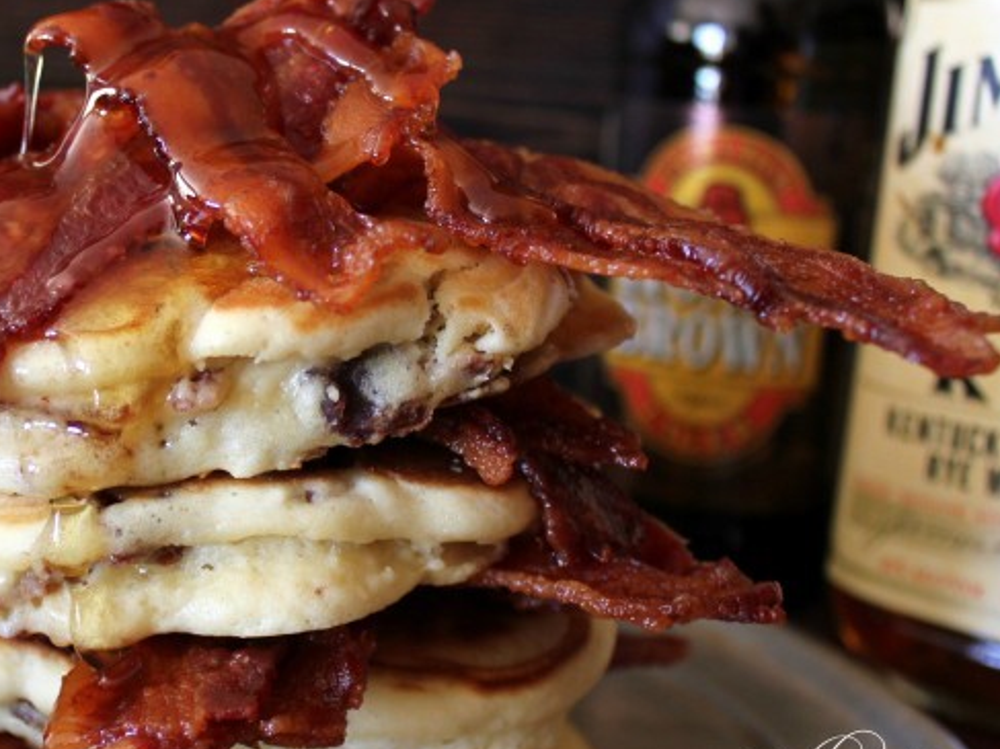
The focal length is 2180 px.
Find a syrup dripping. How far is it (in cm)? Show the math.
Pixel: (31, 95)
Edges: (25, 156), (35, 52)
Size in the image = sqrt((35 - 25)^2 + (156 - 52)^2) = 104 px
Physical size: about 1.7 cm
Depth = focal length * physical size / size in the image = 2180 * 1.7 / 104 = 35.6 cm
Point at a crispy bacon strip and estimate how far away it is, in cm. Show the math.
Pixel: (688, 251)
Edges: (426, 165), (996, 353)
Size in the image = sqrt((996 - 426)^2 + (353 - 165)^2) = 600 px
Physical size: about 8.4 cm
Depth = focal length * physical size / size in the image = 2180 * 8.4 / 600 = 30.5 cm
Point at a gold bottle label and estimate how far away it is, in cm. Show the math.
Pixel: (709, 339)
Edges: (697, 462), (746, 130)
Size in the image = sqrt((746 - 697)^2 + (462 - 130)^2) = 336 px
Physical size: about 7.7 cm
Depth = focal length * physical size / size in the image = 2180 * 7.7 / 336 = 50.0 cm
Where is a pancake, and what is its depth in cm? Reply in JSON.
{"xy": [241, 364], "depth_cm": 30.2}
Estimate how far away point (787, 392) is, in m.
0.495
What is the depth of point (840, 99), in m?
0.482
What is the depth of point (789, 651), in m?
0.420
